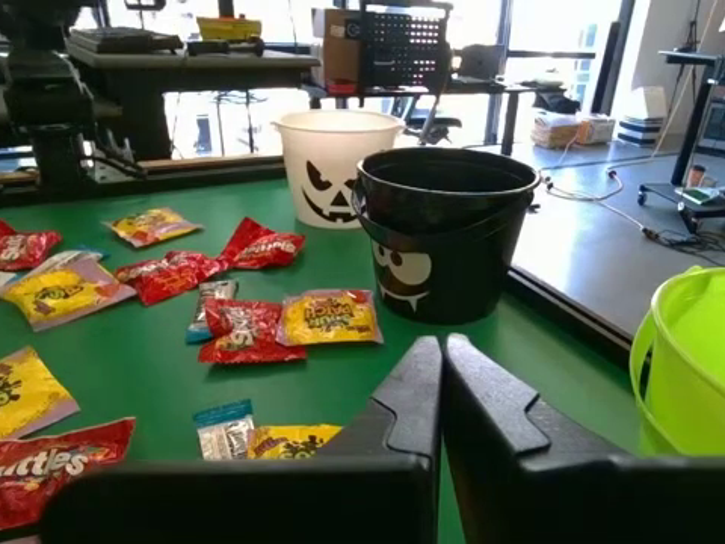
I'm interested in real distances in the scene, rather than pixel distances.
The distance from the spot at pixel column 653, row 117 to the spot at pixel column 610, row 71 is 0.7 m.
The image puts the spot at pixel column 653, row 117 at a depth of 4.8 m.
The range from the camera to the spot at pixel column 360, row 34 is 2.1 m.
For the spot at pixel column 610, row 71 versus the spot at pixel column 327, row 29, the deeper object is the spot at pixel column 610, row 71.
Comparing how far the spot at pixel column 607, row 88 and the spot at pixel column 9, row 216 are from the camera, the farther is the spot at pixel column 607, row 88.
